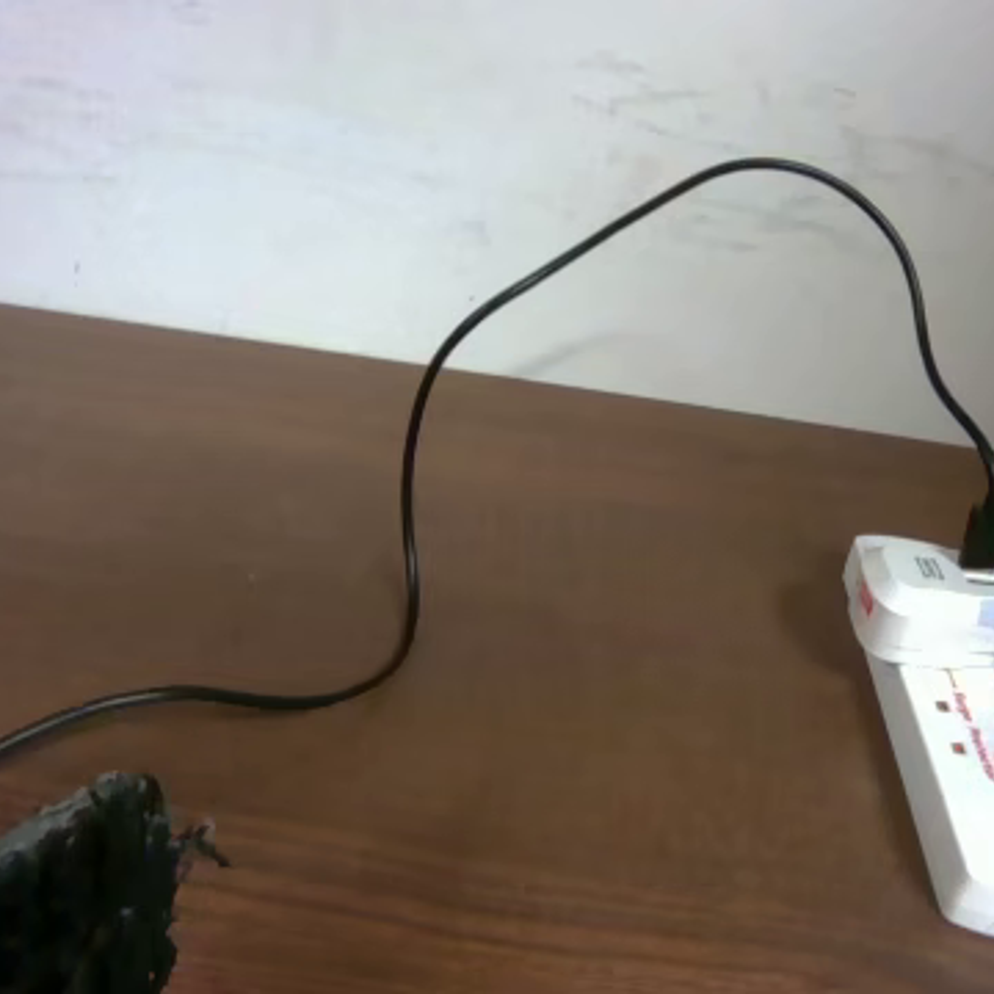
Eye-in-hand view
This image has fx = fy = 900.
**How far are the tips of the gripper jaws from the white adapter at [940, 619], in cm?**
30

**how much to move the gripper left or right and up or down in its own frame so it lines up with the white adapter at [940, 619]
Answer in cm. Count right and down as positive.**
(13, 12)

